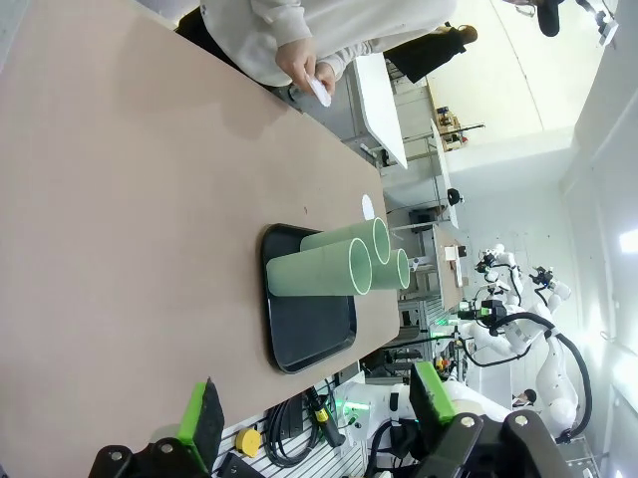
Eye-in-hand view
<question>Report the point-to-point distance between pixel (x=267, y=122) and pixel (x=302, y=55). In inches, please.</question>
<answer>5.9</answer>
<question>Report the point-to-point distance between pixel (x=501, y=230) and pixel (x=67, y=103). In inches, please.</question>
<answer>218.1</answer>
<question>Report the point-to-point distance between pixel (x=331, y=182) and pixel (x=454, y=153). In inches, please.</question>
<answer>140.4</answer>
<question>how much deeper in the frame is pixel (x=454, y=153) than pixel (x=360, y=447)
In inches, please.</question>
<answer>111.2</answer>
